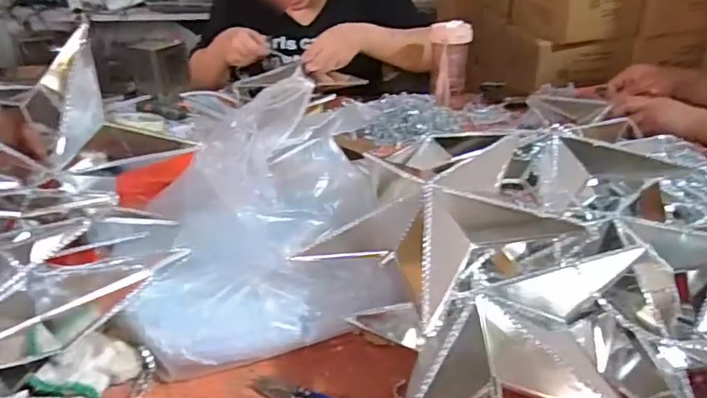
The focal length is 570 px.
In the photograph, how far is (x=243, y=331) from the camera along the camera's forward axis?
522 mm

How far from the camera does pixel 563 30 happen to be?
196.0 centimetres

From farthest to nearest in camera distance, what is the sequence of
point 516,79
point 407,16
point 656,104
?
point 516,79, point 407,16, point 656,104

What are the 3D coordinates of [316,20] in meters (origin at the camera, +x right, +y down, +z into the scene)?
(-0.098, -0.467, 1.504)

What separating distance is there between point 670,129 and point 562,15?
1066 millimetres

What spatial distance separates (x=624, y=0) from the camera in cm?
209.7

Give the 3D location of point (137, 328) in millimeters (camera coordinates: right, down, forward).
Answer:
(-198, 119, 523)

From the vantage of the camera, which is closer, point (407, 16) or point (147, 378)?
point (147, 378)

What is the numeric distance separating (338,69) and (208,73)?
485 mm

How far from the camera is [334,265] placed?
554mm

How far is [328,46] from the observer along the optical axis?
3.922ft

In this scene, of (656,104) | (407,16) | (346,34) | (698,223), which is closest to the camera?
(698,223)

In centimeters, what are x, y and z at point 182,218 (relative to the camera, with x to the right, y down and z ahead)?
(-19.3, 2.3, 64.5)

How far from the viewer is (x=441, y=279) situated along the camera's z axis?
45.6cm

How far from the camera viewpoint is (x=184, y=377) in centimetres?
52.0

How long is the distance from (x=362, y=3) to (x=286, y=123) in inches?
37.64

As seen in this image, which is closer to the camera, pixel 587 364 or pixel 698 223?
pixel 587 364

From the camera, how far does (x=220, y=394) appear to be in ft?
1.629

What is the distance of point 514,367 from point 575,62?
184.0cm

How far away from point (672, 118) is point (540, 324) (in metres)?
0.690

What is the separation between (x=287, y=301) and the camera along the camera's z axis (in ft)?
1.763

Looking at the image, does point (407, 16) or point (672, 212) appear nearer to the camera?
point (672, 212)

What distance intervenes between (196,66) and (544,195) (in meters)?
1.222
